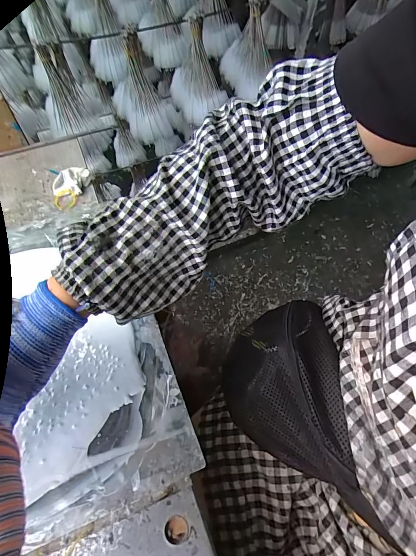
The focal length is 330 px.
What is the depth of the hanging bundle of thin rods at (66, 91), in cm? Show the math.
Opposite edges: (57, 43), (76, 135)
Real size ≈ 18.8 cm
Size in the image = sqrt((76 - 57)^2 + (135 - 43)^2) = 94 px
Distance from the camera = focal length * real size / size in the image = 330 * 18.8 / 94 = 66.0 cm
